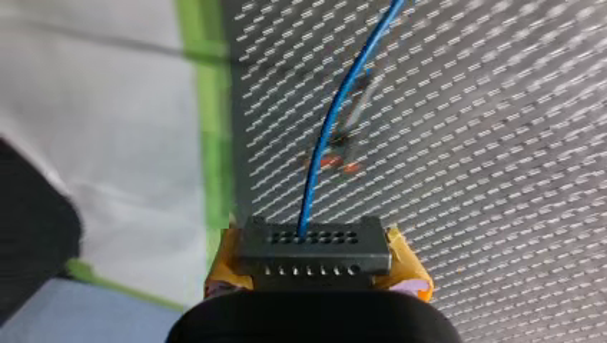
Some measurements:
Please compare the black connector at pixel (315, 242) and pixel (176, 97) and say which is nearer to the camera. Format: JSON Answer: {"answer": "black connector at pixel (315, 242)"}
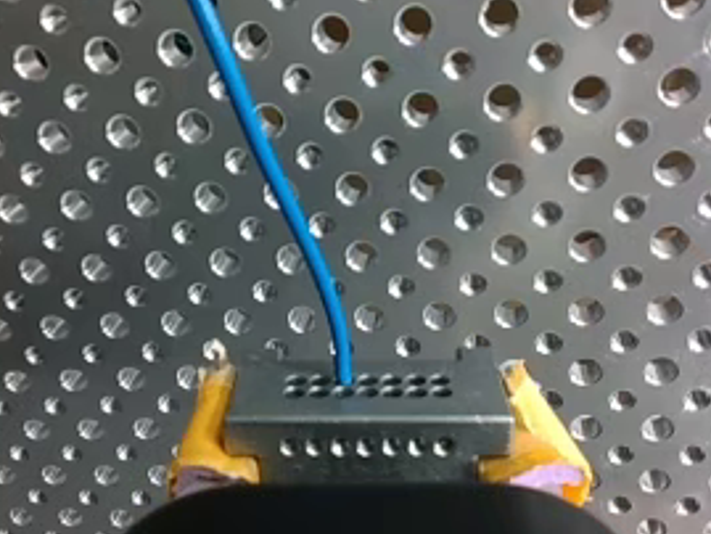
Please compare pixel (186, 125) and the grey connector at pixel (374, 426) and say which is nearer to the camera. Format: JSON Answer: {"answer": "grey connector at pixel (374, 426)"}
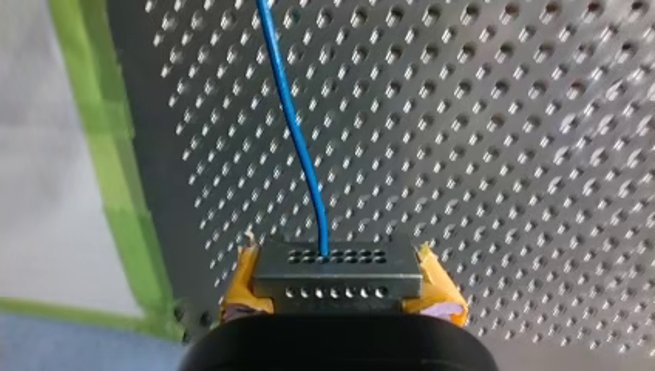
Please compare the grey connector at pixel (340, 268) and pixel (130, 84) and say which is nearer to the camera. Format: JSON Answer: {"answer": "grey connector at pixel (340, 268)"}
